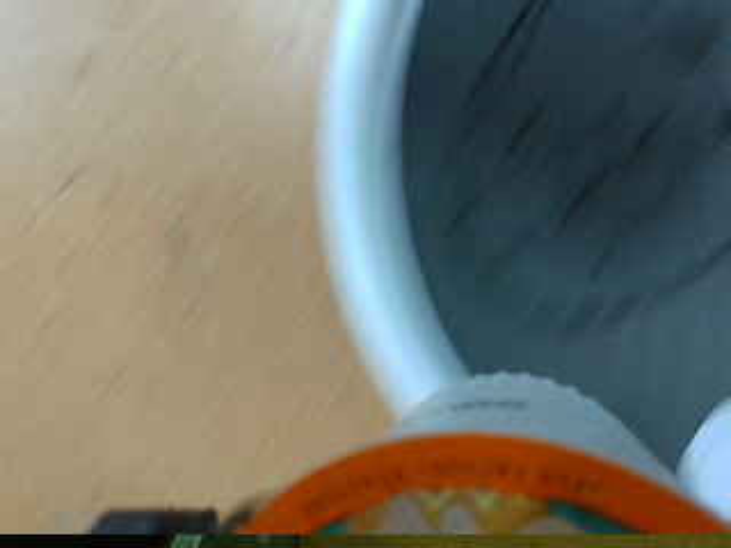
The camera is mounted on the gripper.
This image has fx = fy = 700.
How much distance separates the camera from pixel x=238, y=309? Round it. Answer: 42cm
does the camera sit more than 60cm from pixel x=183, y=462
True or false? Answer: False
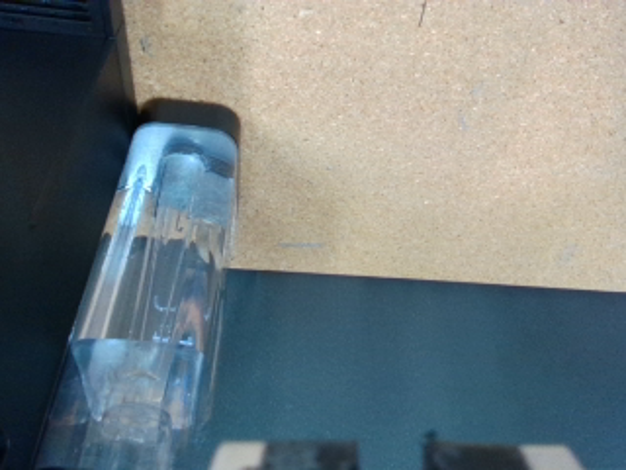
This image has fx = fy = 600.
How much distance separates the camera from pixel x=247, y=277? Round it. Answer: 62cm
does the camera sit more than 30cm from pixel x=270, y=382
True or false? Answer: True
